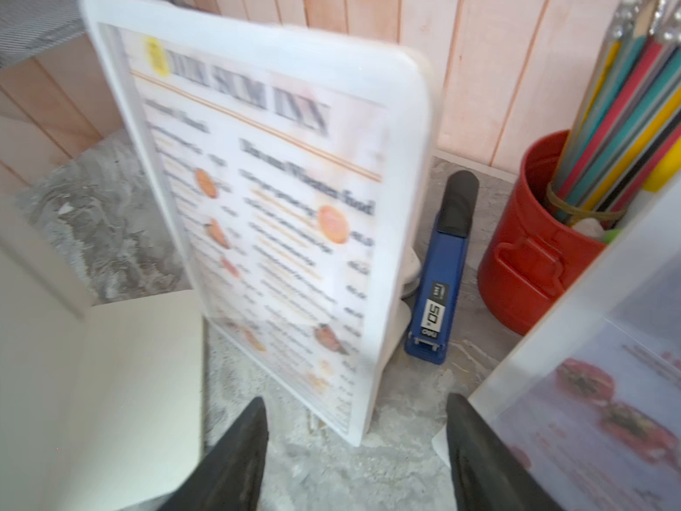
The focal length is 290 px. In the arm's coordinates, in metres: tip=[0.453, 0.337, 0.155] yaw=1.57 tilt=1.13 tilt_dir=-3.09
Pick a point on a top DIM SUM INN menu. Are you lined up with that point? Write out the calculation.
Top DIM SUM INN menu: at (270, 148)
Going straight down, the gripper lands at: (381, 455)
Error right in the picture ≈ -0.028 m
Error up in the picture ≈ 0.069 m
Picture right, in the arm's axes = (cos(yaw), sin(yaw)) = (cos(1.57), sin(1.57)) = (0.001, 1.000)
Picture up, in the arm's axes = (-sin(yaw), cos(yaw)) = (-1.000, 0.001)
Move = error right * picture right + error up * picture up = -0.028 * (0.001, 1.000) + 0.069 * (-1.000, 0.001) = (-0.069, -0.028) m
New position = tip + move = (0.453, 0.337) + (-0.069, -0.028) = (0.384, 0.309) m
Distance to move = sqrt((-0.069)^2 + (-0.028)^2) = 0.074 m
Lined up (within 0.02 m)? 0.074 >= 0.02, so no
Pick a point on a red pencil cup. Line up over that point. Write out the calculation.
Red pencil cup: at (537, 256)
Going straight down, the gripper lands at: (381, 455)
Error right in the picture ≈ 0.101 m
Error up in the picture ≈ 0.086 m
Picture right, in the arm's axes = (cos(yaw), sin(yaw)) = (cos(1.57), sin(1.57)) = (0.001, 1.000)
Picture up, in the arm's axes = (-sin(yaw), cos(yaw)) = (-1.000, 0.001)
Move = error right * picture right + error up * picture up = 0.101 * (0.001, 1.000) + 0.086 * (-1.000, 0.001) = (-0.086, 0.101) m
New position = tip + move = (0.453, 0.337) + (-0.086, 0.101) = (0.367, 0.438) m
Distance to move = sqrt((-0.086)^2 + 0.101^2) = 0.133 m
Already lined up (within 0.02 m)? 0.133 >= 0.02, so no
